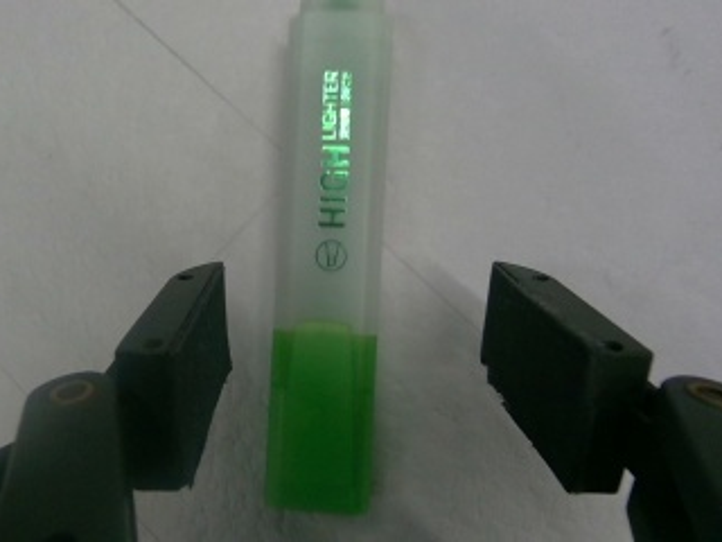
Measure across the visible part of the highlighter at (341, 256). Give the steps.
Physical span: about 2.3 cm
Edges: (280, 253), (379, 258)
Apparent span = sqrt((379 - 280)^2 + (258 - 253)^2) = 99 px
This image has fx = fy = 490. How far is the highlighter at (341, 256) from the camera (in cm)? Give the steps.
Depth = focal length * physical span / apparent span = 490 * 2.3 / 99 = 11.4 cm
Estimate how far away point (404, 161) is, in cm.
12.4
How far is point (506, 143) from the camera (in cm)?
12.3
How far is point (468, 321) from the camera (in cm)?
12.0
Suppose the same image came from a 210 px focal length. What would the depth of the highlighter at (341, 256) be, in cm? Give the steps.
Depth = focal length * physical span / apparent span = 210 * 2.3 / 99 = 4.9 cm
